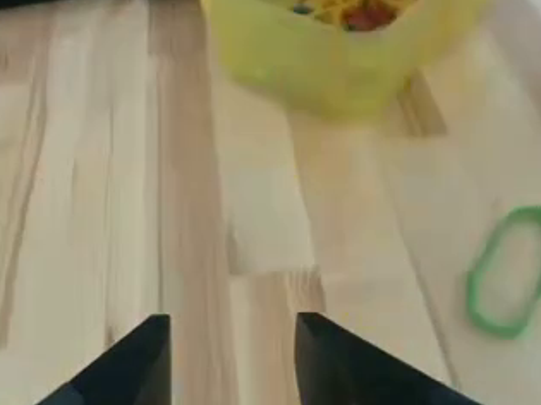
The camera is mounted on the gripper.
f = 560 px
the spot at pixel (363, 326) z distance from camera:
0.256 meters.
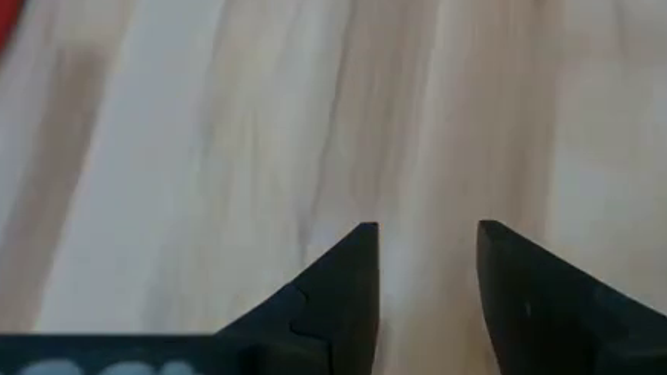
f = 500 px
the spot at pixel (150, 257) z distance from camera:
0.189 meters.
